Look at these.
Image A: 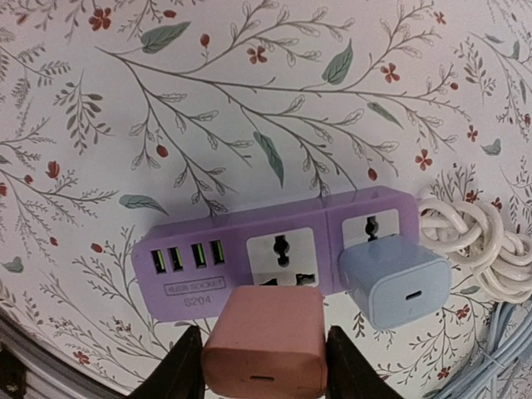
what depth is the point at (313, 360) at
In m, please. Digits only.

0.075

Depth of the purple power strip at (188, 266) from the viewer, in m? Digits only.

0.136

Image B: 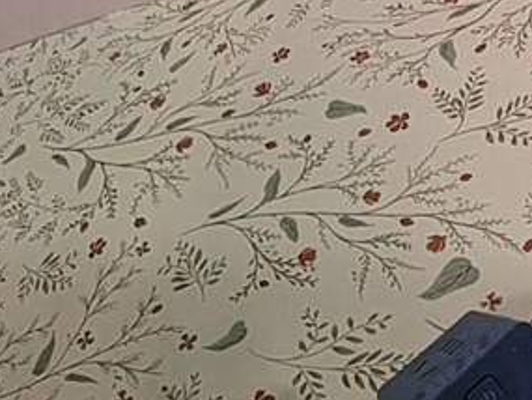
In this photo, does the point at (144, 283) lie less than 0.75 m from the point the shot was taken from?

Yes.

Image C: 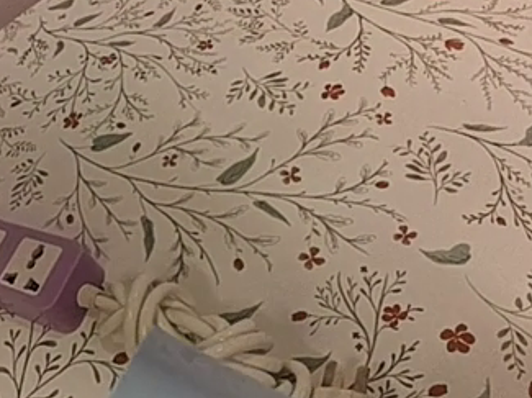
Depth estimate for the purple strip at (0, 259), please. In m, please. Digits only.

0.316

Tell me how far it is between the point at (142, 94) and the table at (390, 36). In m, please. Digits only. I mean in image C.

0.200

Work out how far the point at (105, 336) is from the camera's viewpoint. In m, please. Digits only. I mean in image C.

0.305

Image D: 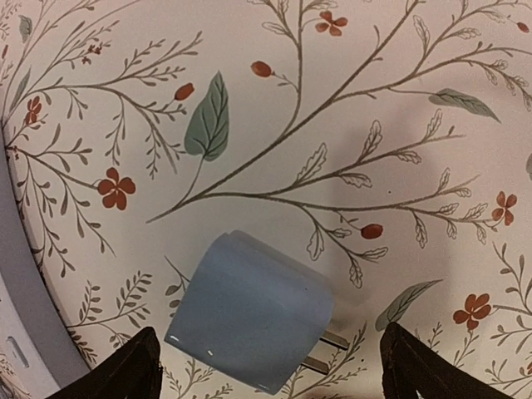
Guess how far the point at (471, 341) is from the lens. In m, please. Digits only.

0.095

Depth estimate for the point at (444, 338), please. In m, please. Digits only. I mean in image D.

0.096

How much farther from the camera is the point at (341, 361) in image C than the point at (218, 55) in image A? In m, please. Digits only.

0.120

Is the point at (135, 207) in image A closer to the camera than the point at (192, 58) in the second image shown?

Yes.

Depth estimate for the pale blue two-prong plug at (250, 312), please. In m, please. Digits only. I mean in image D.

0.079

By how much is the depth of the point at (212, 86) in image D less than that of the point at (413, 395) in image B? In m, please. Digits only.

0.125

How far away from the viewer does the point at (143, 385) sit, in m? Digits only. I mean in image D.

0.077

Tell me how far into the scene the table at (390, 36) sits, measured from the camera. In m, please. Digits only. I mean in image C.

0.419

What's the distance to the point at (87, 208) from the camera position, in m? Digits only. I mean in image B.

0.499

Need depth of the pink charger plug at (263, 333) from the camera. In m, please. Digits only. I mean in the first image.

0.086

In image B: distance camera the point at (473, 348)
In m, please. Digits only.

0.223

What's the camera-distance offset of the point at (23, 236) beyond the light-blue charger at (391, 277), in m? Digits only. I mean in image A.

0.053

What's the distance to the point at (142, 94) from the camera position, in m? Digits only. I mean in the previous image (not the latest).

0.432

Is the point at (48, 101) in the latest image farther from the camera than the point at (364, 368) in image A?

Yes.

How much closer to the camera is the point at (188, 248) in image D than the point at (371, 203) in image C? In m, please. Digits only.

0.222

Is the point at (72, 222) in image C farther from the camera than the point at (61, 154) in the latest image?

Yes.

